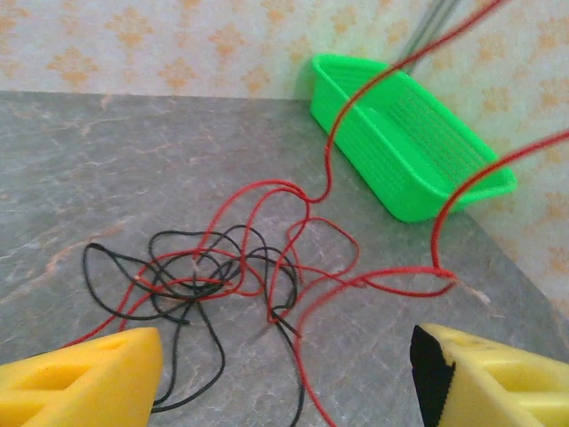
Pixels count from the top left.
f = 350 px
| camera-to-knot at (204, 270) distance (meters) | 0.376 |
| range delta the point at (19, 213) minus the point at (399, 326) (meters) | -0.076 |
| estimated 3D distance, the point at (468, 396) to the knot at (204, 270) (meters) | 0.333 |
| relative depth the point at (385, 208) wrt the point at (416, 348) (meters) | 0.475 |
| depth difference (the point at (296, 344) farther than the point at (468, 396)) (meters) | 0.291 |
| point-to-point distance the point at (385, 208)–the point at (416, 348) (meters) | 0.496 |
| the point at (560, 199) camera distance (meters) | 0.580 |
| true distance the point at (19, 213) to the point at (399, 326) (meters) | 0.432 |
